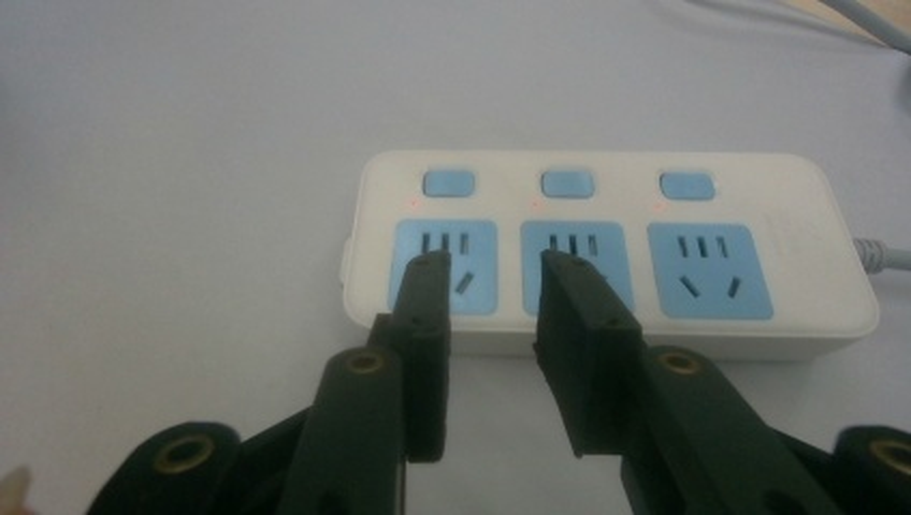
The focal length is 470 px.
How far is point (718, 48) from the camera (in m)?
0.241
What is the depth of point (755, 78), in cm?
23.1
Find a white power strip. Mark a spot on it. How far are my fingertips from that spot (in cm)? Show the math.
Where the fingertips would meet: at (491, 284), depth ≈ 11.2 cm
White power strip: at (710, 230), depth ≈ 15.6 cm
Forward = object depth − fingertip depth = 15.6 − 11.2 = 4.4 cm
Right of the fingertips ≈ 7.7 cm
Down from the fingertips ≈ -1.5 cm
Distance = √(forward² + right² + down²) = √(4.4² + 7.7² + (-1.5)²) = 9.0 cm
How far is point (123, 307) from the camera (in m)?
0.180
